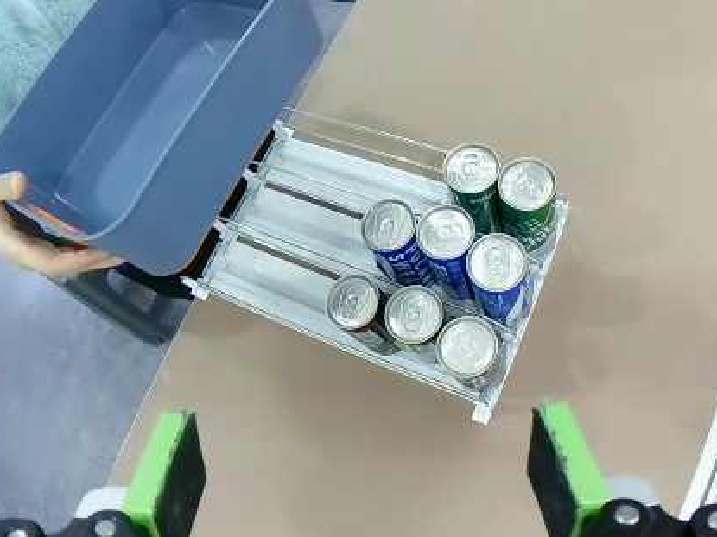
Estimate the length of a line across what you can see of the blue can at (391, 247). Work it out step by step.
Physical span ≈ 3.8 cm
Edge pixels: (376, 253), (416, 239)
Span in pixels = √((416 − 376)² + (253 − 239)²) = 42 px
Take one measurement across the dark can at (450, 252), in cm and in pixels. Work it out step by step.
Physical span ≈ 3.7 cm
Edge pixels: (424, 252), (467, 252)
Span in pixels = 467 − 424 = 43 px
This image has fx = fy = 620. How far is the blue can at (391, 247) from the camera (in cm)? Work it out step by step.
Distance = focal length × physical span ÷ span in pixels = 620 × 3.8 ÷ 42 = 56.1 cm
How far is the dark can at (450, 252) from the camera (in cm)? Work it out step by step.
Distance = focal length × physical span ÷ span in pixels = 620 × 3.7 ÷ 43 = 53.3 cm
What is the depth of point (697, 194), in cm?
62.8
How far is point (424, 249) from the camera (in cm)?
53.4
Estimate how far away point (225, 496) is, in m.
0.632
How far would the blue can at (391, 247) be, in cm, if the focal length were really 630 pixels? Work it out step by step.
Distance = focal length × physical span ÷ span in pixels = 630 × 3.8 ÷ 42 = 57.0 cm
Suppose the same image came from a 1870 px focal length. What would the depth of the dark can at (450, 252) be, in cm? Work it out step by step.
Distance = focal length × physical span ÷ span in pixels = 1870 × 3.7 ÷ 43 = 160.9 cm
